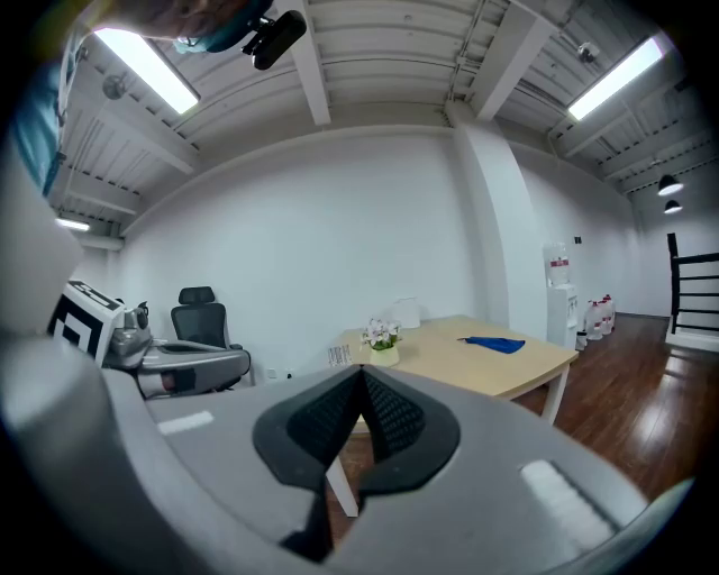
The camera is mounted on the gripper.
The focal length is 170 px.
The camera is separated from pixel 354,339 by 108.5 centimeters.
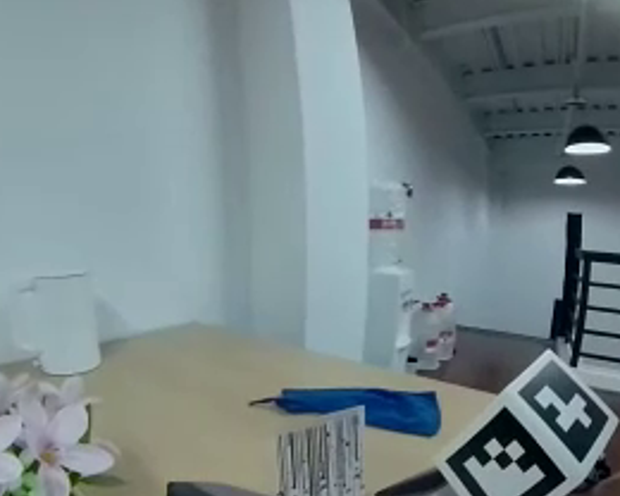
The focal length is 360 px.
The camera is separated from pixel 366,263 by 164.0 centimeters.
